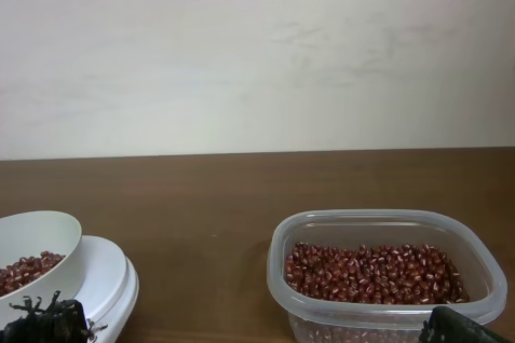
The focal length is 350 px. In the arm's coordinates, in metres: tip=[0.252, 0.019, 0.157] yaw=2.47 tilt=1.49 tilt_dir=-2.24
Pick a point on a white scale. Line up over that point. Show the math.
White scale: at (107, 295)
Spot straight below the gripper: below the picture
Error right in the picture ≈ -0.139 m
Error up in the picture ≈ 0.150 m
Picture right, in the arm's axes = (cos(yaw), sin(yaw)) = (cos(2.47), sin(2.47)) = (-0.783, 0.622)
Picture up, in the arm's axes = (-sin(yaw), cos(yaw)) = (-0.622, -0.783)
Move = error right * picture right + error up * picture up = -0.139 * (-0.783, 0.622) + 0.150 * (-0.622, -0.783) = (0.016, -0.204) m
Target = tip + move = (0.252, 0.019) + (0.016, -0.204) = (0.268, -0.185) m
Length of the move = sqrt(0.016^2 + (-0.204)^2) = 0.205 m
Lined up before moving (within 0.02 m)? 0.205 >= 0.02, so no
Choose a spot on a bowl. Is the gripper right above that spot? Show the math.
Bowl: at (26, 233)
Spot straight below the gripper: below the picture
Error right in the picture ≈ -0.227 m
Error up in the picture ≈ 0.200 m
Picture right, in the arm's axes = (cos(yaw), sin(yaw)) = (cos(2.47), sin(2.47)) = (-0.783, 0.622)
Picture up, in the arm's axes = (-sin(yaw), cos(yaw)) = (-0.622, -0.783)
Move = error right * picture right + error up * picture up = -0.227 * (-0.783, 0.622) + 0.200 * (-0.622, -0.783) = (0.053, -0.298) m
Target = tip + move = (0.252, 0.019) + (0.053, -0.298) = (0.305, -0.279) m
Length of the move = sqrt(0.053^2 + (-0.298)^2) = 0.303 m
Lined up (within 0.02 m)? 0.303 >= 0.02, so no
